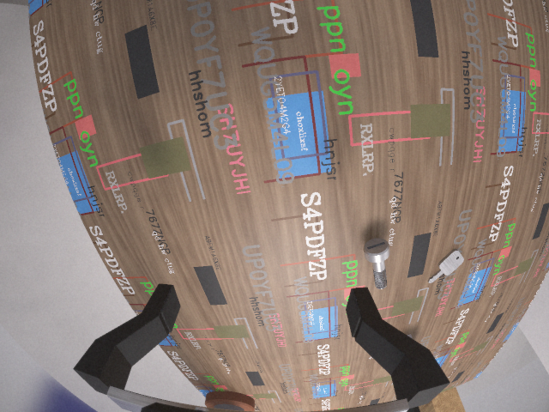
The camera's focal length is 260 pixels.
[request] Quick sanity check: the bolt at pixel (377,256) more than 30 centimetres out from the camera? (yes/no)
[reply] no
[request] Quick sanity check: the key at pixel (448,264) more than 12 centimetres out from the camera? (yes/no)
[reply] yes
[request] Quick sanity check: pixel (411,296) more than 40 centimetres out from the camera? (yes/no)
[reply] no
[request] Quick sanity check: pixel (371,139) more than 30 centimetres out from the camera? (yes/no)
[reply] no
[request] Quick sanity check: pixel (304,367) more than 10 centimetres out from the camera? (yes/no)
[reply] yes
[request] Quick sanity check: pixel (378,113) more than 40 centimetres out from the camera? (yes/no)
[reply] no
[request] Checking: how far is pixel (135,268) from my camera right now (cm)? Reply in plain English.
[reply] 23.5 centimetres.
